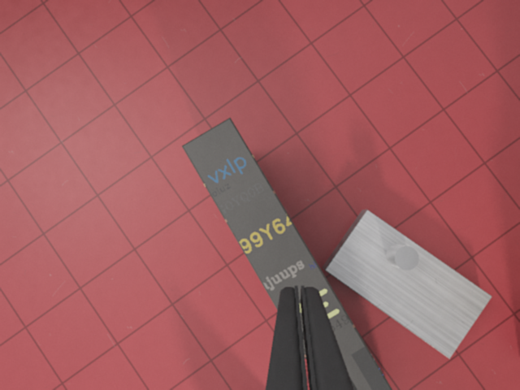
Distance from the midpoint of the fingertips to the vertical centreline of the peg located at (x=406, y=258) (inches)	2.9
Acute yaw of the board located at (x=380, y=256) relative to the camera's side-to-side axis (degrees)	35
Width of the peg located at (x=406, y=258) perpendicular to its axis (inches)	0.6
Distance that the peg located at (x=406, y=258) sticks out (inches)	0.8
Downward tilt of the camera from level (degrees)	86
